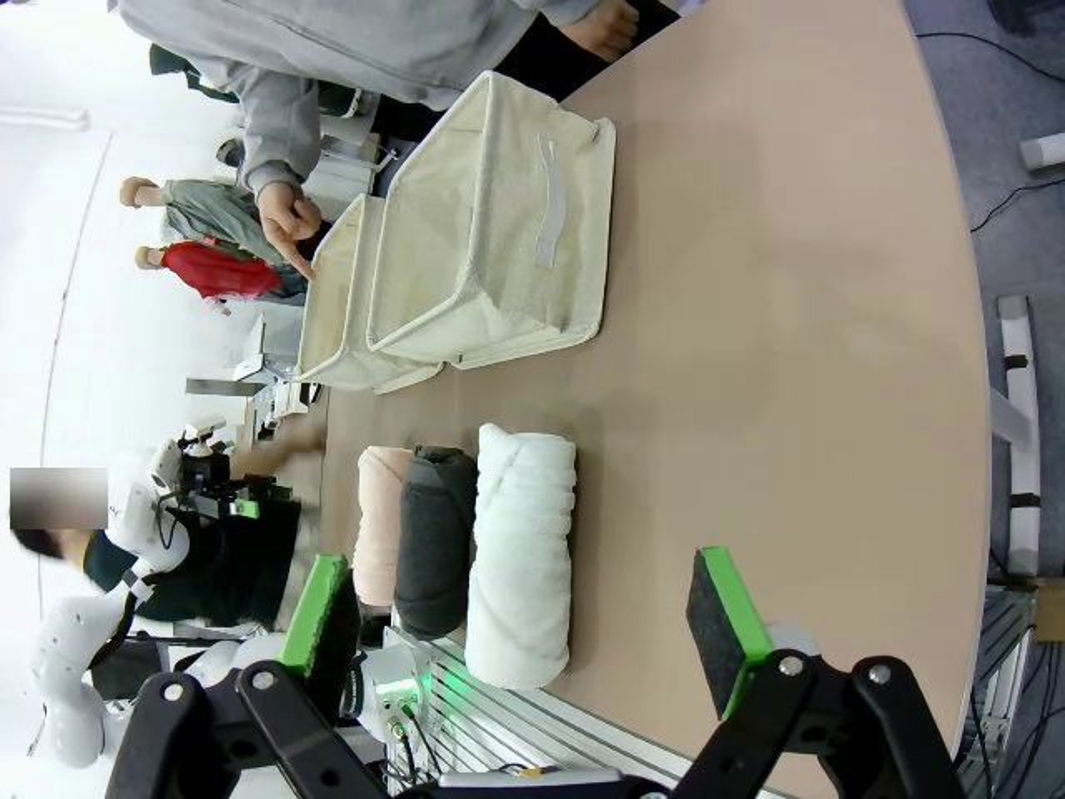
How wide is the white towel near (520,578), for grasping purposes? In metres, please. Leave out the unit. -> 0.076
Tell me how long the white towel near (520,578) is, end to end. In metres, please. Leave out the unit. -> 0.206
